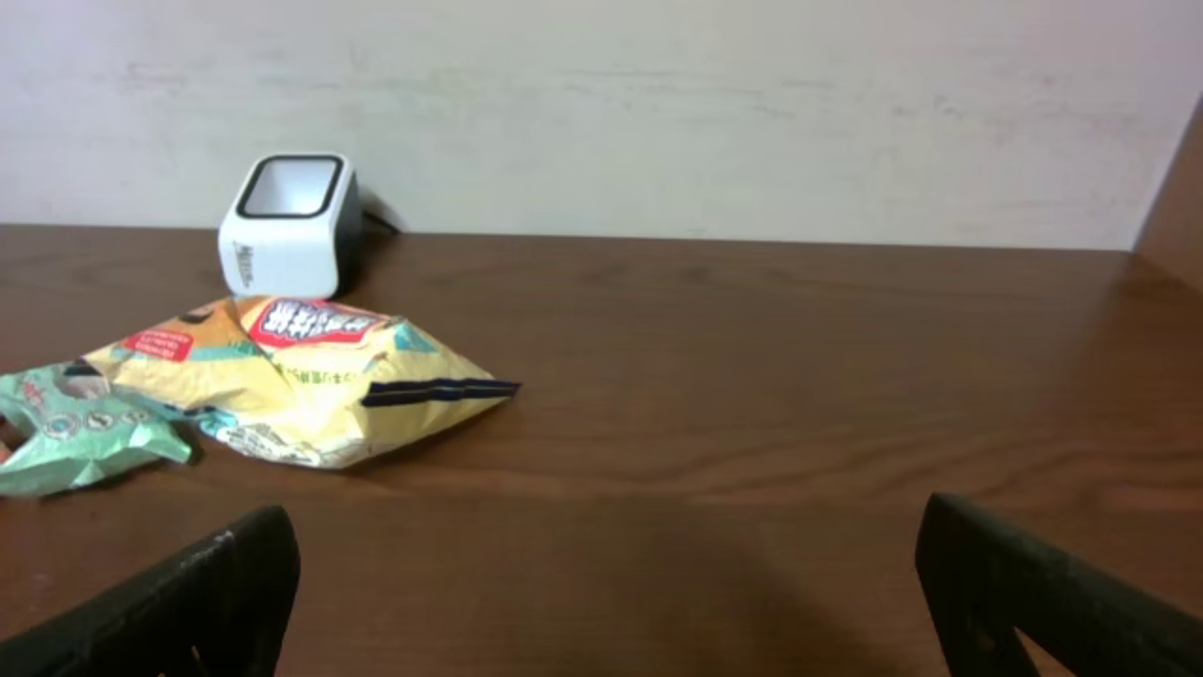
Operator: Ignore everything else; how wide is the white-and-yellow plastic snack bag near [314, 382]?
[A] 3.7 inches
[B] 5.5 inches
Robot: A
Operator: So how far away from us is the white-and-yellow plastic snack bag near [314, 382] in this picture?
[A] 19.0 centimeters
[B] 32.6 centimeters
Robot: B
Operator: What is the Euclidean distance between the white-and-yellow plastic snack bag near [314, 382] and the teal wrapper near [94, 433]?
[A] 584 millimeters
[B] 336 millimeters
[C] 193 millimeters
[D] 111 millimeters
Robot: D
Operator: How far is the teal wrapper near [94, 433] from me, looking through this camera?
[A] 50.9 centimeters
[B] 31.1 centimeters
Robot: B
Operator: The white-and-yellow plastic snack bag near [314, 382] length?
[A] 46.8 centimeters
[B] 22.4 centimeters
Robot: B
